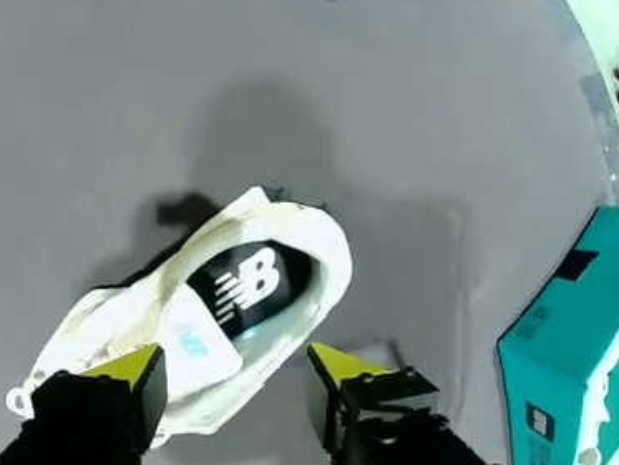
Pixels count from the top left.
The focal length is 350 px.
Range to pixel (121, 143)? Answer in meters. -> 0.238 m or so.
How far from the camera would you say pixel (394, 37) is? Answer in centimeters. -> It's about 29.7 cm away.
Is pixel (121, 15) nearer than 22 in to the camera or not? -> Yes
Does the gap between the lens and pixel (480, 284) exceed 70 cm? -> No
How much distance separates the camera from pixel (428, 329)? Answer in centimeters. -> About 32.5 cm.
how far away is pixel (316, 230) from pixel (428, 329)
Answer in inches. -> That's roughly 8.4 in.
